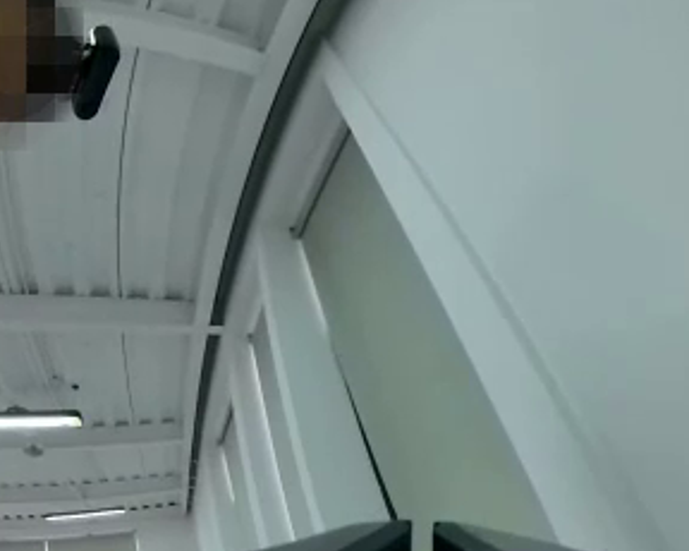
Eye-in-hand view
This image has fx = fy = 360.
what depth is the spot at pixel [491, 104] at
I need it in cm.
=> 55.3
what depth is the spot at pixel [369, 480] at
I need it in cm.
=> 103.6
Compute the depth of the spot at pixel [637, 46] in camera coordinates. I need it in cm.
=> 33.8
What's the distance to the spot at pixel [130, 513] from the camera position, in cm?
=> 480.8
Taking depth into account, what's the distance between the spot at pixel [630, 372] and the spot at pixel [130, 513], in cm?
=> 691.4
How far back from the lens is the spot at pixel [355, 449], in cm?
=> 110.4
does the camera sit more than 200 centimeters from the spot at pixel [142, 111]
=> no
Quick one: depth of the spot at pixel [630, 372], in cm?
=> 29.4
